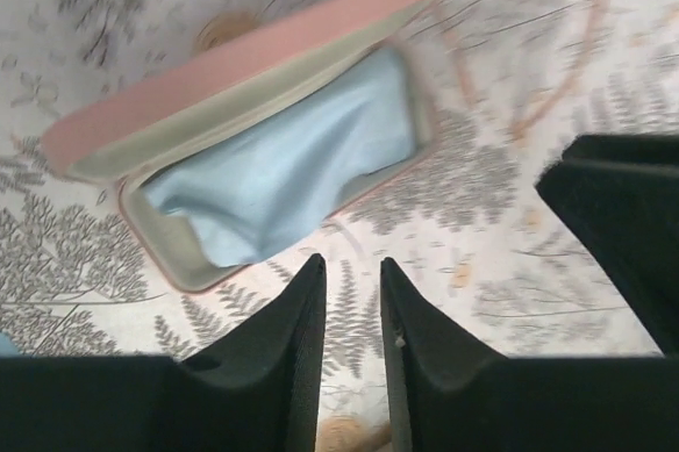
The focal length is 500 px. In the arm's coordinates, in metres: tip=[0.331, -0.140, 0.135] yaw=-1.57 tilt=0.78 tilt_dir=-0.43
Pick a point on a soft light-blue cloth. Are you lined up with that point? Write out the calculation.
Soft light-blue cloth: pixel (255, 191)
Where the gripper would land if lowered vertically: (268, 199)
Error right in the image ≈ -0.006 m
Error up in the image ≈ 0.005 m
Image right, in the arm's axes = (cos(yaw), sin(yaw)) = (cos(-1.57), sin(-1.57)) = (0.001, -1.000)
Image up, in the arm's axes = (-sin(yaw), cos(yaw)) = (1.000, 0.001)
Move = error right × image right + error up × image up = -0.006 × (0.001, -1.000) + 0.005 × (1.000, 0.001) = (0.005, 0.006) m
Goal = tip + move = (0.331, -0.140) + (0.005, 0.006) = (0.336, -0.134) m
Length of the move = √(0.005² + 0.006²) = 0.008 m
Lined up (within 0.02 m)? 0.008 < 0.02, so yes
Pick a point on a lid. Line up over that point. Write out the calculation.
Lid: pixel (255, 74)
Where the gripper would land if lowered vertically: (268, 199)
Error right in the image ≈ -0.019 m
Error up in the image ≈ 0.057 m
Image right, in the arm's axes = (cos(yaw), sin(yaw)) = (cos(-1.57), sin(-1.57)) = (0.001, -1.000)
Image up, in the arm's axes = (-sin(yaw), cos(yaw)) = (1.000, 0.001)
Move = error right × image right + error up × image up = -0.019 × (0.001, -1.000) + 0.057 × (1.000, 0.001) = (0.057, 0.019) m
Goal = tip + move = (0.331, -0.140) + (0.057, 0.019) = (0.388, -0.121) m
Length of the move = √(0.057² + 0.019²) = 0.060 m
Lined up already (within 0.02 m)? 0.060 ≥ 0.02, so no
